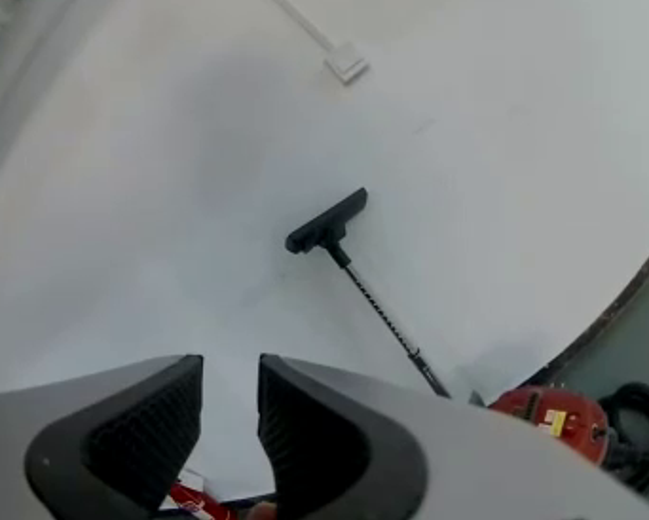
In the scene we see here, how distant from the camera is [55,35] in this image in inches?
22.49

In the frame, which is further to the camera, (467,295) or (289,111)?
(467,295)

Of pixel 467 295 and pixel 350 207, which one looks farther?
pixel 467 295

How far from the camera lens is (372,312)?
942 mm

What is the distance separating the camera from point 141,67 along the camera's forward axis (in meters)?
0.663

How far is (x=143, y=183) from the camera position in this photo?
78.1 cm

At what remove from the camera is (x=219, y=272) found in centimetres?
88.4

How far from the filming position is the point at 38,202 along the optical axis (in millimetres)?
774

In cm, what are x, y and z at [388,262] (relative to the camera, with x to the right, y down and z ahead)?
(19.0, 1.0, 89.4)

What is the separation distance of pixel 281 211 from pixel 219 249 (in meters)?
0.236

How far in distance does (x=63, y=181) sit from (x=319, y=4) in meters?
1.103

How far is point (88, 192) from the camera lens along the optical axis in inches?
30.60

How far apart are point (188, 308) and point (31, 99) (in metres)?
1.106

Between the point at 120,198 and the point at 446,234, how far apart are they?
106.3cm

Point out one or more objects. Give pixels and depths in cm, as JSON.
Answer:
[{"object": "nozzle", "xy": [327, 224], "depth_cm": 72.4}]

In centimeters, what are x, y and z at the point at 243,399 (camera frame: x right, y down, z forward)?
(-28.3, 54.8, 104.6)

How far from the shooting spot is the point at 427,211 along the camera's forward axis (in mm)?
853
